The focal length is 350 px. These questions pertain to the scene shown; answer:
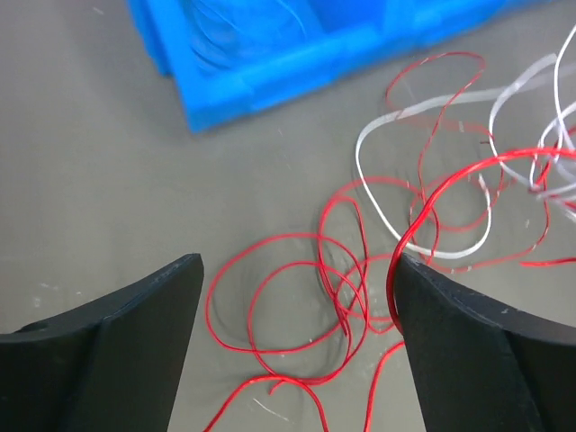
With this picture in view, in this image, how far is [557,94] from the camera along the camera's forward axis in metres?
0.325

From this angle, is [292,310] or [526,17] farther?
[526,17]

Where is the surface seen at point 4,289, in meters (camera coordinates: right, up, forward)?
(-0.174, -0.044, 0.210)

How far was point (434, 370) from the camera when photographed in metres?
0.102

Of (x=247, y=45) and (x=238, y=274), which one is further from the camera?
(x=247, y=45)

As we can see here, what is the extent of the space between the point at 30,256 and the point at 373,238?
0.228 m

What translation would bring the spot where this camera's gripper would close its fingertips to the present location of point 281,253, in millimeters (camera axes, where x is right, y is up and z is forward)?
(-9, -7, 98)

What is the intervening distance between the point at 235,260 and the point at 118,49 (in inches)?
6.90

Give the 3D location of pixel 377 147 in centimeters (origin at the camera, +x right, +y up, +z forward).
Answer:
(6.7, 5.5, 27.8)

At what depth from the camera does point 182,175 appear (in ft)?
0.802

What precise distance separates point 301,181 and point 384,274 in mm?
92

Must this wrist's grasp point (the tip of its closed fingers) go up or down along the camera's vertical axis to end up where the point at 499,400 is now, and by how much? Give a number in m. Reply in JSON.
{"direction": "down", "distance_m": 0.018}

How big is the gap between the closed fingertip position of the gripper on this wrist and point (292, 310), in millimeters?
102

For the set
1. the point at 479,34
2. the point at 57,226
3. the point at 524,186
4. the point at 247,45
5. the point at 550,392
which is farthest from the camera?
the point at 479,34

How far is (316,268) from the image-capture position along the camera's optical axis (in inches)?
9.83

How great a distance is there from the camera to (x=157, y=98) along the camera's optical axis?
25.2 cm

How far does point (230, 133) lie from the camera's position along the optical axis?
25.7cm

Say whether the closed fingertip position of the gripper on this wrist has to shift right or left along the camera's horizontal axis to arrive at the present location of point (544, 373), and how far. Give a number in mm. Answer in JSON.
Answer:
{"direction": "right", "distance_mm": 40}

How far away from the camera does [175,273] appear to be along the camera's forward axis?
11.8cm

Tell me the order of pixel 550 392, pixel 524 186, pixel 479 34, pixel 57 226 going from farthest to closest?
pixel 479 34 > pixel 524 186 > pixel 57 226 > pixel 550 392

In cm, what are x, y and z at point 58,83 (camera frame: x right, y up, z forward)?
(-16.2, 9.2, 24.0)

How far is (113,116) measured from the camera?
243 mm

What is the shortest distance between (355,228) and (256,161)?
0.290 ft

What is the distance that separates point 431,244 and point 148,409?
230 mm

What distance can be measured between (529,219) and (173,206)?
28.6 centimetres

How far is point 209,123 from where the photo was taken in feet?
0.762

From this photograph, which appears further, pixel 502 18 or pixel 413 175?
pixel 502 18
